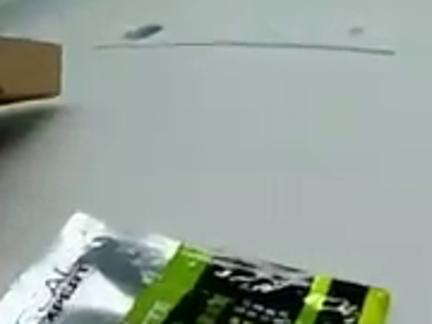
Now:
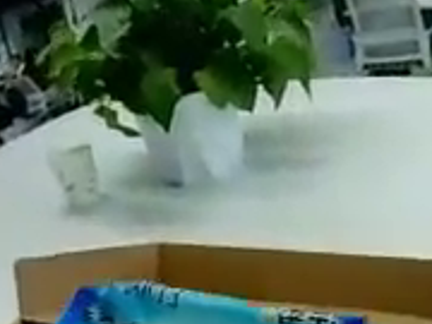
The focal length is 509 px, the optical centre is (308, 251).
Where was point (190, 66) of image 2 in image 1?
out of view
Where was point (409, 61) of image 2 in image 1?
out of view
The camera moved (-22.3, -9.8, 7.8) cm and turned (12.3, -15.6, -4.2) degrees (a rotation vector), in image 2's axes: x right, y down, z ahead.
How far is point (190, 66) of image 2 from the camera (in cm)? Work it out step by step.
Match in image 1: out of view, so can't triangulate
Depth by eye ≈ 56.8 cm
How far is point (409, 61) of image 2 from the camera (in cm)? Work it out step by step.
Match in image 1: out of view, so can't triangulate
Depth by eye ≈ 307.1 cm
